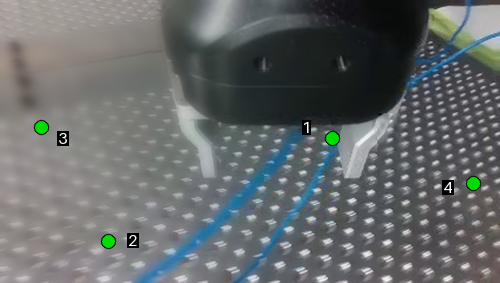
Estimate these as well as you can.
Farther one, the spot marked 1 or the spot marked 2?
spot marked 1
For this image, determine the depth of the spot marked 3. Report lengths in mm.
290
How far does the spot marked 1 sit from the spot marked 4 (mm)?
128
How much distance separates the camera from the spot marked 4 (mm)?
315
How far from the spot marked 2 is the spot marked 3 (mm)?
124
